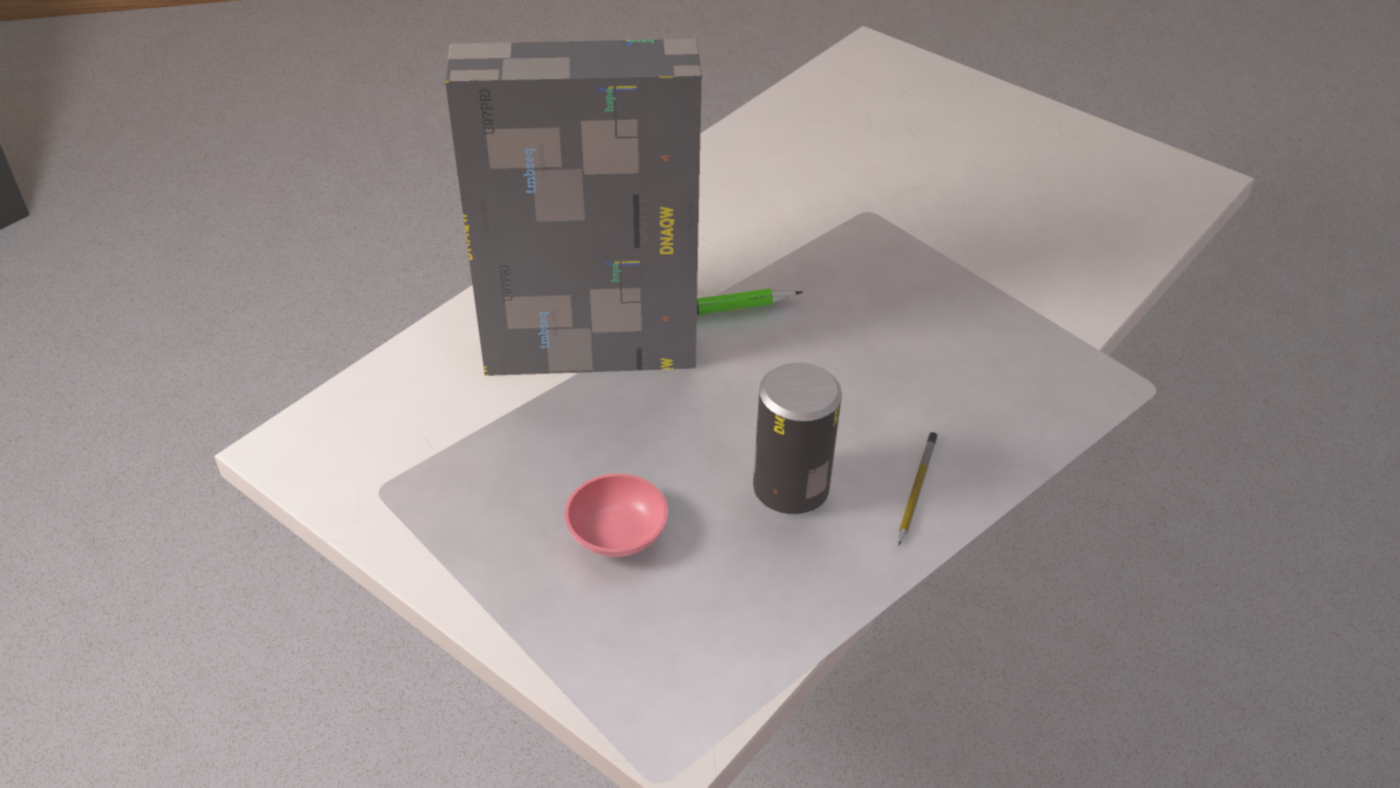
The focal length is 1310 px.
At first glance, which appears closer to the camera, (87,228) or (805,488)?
(805,488)

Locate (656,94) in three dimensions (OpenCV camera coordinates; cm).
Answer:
(-3.4, -23.5, 102.5)

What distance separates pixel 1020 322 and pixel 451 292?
1350mm

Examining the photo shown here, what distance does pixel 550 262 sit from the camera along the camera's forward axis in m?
1.13

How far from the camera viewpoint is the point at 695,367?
123.2 cm

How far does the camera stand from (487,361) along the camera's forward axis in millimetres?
1208

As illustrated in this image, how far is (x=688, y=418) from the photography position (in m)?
1.19

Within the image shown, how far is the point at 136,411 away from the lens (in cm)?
215.8

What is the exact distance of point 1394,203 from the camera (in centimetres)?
264.5

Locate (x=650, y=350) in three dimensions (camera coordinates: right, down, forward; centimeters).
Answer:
(-4.6, -4.0, 121.3)

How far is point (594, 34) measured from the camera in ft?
10.11

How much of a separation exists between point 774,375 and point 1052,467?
0.923 feet

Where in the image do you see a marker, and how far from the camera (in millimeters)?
(742, 300), 1286 millimeters

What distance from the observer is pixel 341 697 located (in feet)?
5.82

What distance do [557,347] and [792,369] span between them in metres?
0.25

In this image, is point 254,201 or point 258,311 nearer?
point 258,311

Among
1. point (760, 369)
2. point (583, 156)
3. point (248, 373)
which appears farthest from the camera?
point (248, 373)

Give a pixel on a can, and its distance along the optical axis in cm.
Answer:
[796, 437], 103.4 cm

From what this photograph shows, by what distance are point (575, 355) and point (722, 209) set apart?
0.30m
